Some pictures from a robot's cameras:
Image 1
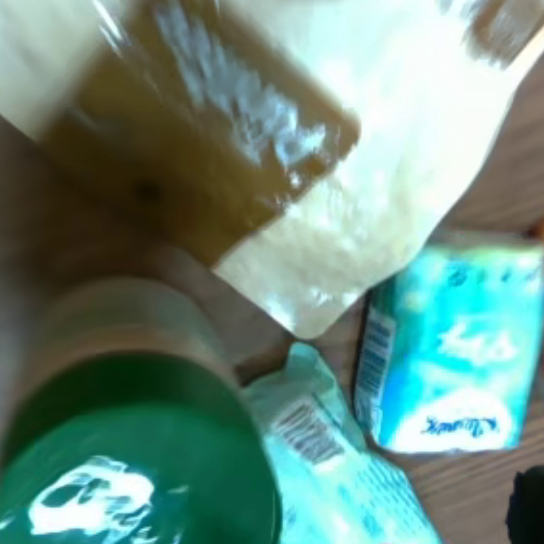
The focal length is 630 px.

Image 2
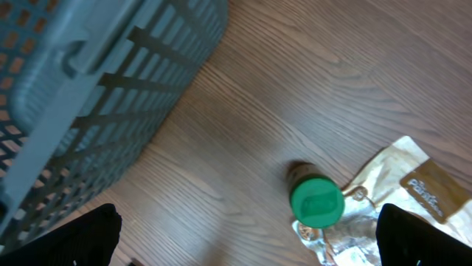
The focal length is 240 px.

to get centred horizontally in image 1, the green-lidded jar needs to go right.
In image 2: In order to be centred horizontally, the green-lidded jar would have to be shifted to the left.
